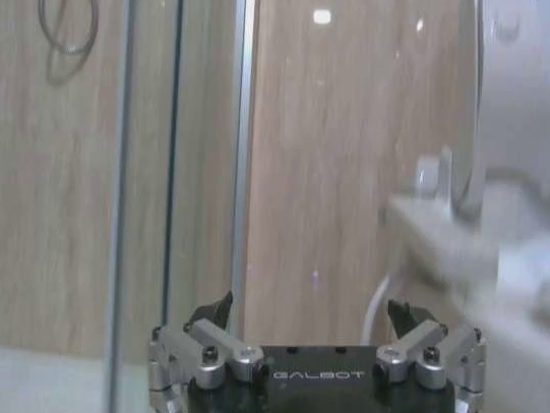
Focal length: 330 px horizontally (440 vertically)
true distance the spot at pixel (478, 98) to the spot at pixel (495, 41) - 0.065 m
the spot at pixel (346, 319) compared to the spot at pixel (548, 261), nearer - The spot at pixel (548, 261)
the spot at pixel (544, 310) depth - 0.424 m
the spot at pixel (478, 98) camera depth - 0.452 m
the spot at pixel (12, 365) camera range - 0.899 m
closer to viewer the spot at pixel (495, 41) vs the spot at pixel (109, 113) - The spot at pixel (495, 41)
